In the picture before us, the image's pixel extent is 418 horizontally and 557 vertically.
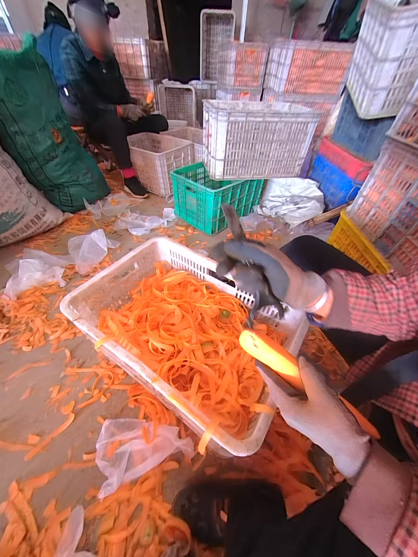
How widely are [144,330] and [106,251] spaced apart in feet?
2.123

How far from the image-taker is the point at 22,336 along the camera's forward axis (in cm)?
69.9

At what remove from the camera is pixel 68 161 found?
109.5cm

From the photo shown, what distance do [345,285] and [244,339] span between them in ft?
0.559

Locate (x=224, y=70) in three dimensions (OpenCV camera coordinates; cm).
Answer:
(13.3, -184.4, 178.3)

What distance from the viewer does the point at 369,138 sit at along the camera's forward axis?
99.4cm

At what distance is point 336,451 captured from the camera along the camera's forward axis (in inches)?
8.68

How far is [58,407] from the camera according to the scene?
566mm

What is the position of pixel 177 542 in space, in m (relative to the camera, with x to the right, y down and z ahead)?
(-0.064, 0.543, 0.413)

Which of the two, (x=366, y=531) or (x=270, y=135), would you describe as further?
(x=270, y=135)

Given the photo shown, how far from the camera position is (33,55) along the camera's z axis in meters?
0.862

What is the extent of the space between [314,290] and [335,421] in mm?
157

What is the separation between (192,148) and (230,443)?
1.630 m

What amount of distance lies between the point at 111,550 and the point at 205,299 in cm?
55.6

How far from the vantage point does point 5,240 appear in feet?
3.161

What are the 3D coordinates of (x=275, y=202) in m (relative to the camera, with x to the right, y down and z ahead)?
(0.438, -0.498, 1.322)

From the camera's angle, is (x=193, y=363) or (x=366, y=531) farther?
(x=193, y=363)

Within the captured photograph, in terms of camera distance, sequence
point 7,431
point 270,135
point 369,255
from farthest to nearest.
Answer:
point 270,135 → point 369,255 → point 7,431

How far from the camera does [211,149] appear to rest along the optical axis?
0.994m

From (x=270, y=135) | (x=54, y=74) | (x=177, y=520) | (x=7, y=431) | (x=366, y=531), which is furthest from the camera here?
(x=54, y=74)

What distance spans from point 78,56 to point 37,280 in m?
1.384

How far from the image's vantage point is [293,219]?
3.756ft

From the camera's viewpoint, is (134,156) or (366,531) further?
(134,156)
